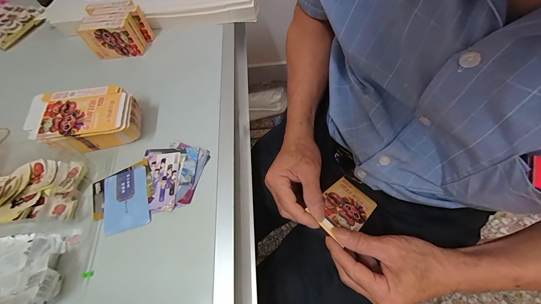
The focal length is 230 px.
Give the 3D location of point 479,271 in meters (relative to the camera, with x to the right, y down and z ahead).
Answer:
(0.212, 0.122, 0.239)

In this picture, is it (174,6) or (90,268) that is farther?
(174,6)

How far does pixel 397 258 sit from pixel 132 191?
13.75 inches

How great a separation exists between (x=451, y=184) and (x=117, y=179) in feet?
1.394

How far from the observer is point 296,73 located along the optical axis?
369mm

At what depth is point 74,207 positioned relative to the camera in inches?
12.83

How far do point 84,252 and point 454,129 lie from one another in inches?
17.09

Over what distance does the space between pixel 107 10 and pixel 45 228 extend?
0.434 m

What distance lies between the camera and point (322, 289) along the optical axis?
35.0 cm

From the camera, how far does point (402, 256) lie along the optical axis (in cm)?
25.2

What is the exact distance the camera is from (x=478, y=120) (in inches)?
7.09

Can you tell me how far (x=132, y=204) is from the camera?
1.071 ft

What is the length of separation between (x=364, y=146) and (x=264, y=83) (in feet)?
4.049

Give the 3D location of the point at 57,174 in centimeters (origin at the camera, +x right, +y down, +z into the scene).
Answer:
(-31.2, 3.3, 34.5)

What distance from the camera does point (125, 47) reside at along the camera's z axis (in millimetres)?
487

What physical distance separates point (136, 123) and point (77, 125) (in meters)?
0.073

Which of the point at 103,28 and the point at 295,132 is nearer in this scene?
the point at 295,132

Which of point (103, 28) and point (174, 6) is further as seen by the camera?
point (174, 6)

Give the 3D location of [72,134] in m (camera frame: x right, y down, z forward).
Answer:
(-0.281, -0.025, 0.333)

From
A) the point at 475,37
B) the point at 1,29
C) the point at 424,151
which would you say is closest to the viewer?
the point at 475,37

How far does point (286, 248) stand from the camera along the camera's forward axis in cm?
42.6

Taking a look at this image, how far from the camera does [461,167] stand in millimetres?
221

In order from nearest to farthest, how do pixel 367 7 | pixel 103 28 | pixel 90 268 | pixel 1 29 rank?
1. pixel 367 7
2. pixel 90 268
3. pixel 103 28
4. pixel 1 29
